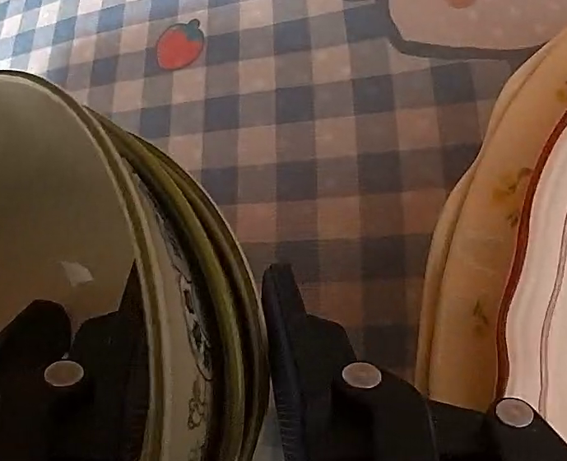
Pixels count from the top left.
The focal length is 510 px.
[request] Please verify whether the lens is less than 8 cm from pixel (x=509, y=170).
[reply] No.
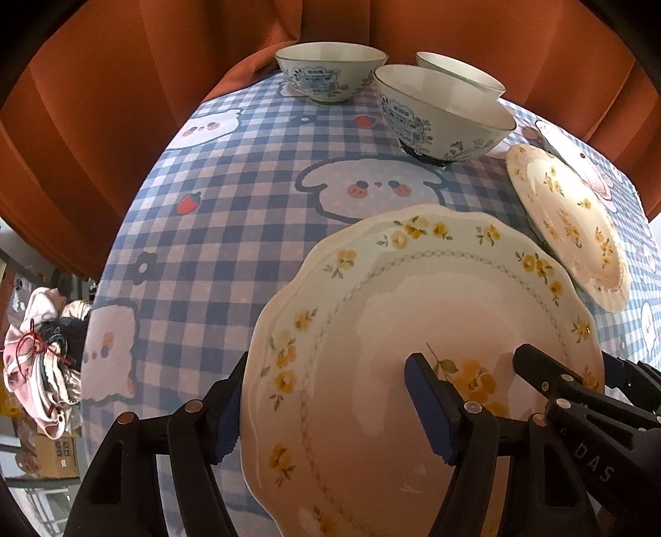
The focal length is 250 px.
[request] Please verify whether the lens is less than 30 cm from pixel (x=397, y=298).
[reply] Yes.
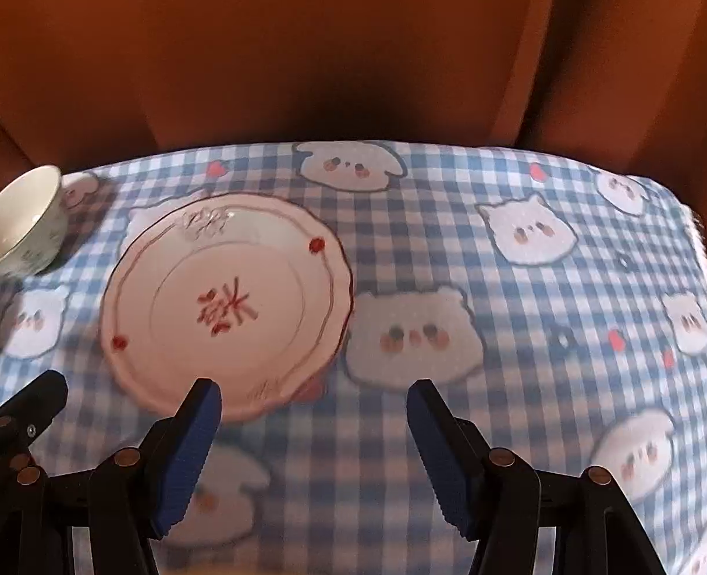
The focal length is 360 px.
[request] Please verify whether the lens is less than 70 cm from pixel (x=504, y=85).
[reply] Yes.
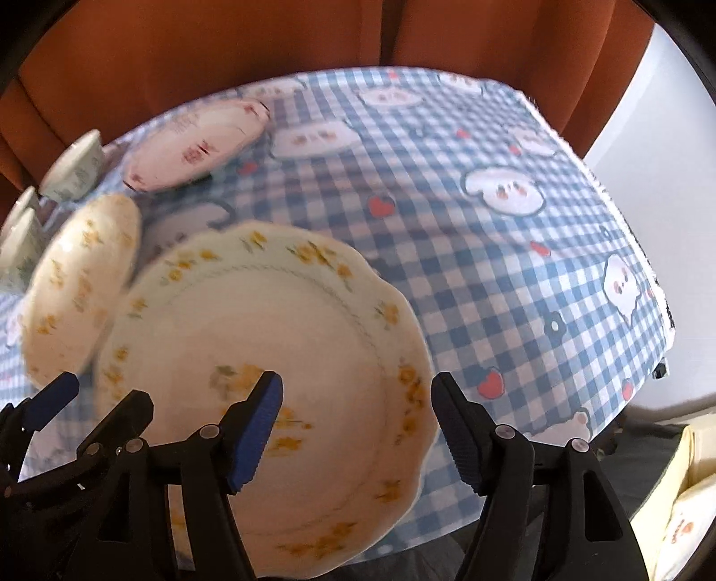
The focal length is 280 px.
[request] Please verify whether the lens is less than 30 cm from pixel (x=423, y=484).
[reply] Yes.
